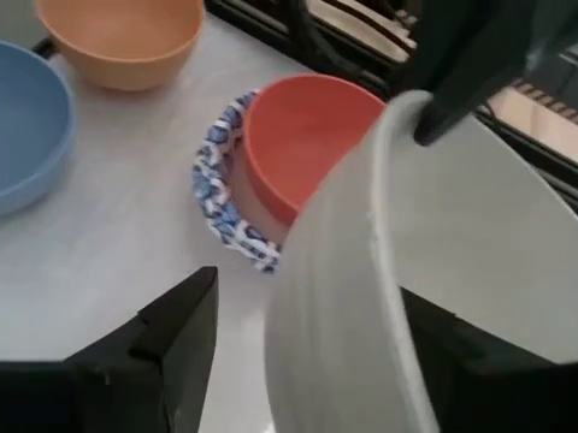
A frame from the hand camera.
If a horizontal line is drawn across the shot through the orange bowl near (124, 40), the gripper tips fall below it.
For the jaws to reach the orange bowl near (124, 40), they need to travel 14.1 centimetres left, 9.0 centimetres up and 36.0 centimetres forward.
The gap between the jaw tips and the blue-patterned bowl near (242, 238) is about 18.9 centimetres.
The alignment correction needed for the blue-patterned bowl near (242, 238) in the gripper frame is 1.3 centimetres left and 6.3 centimetres down.
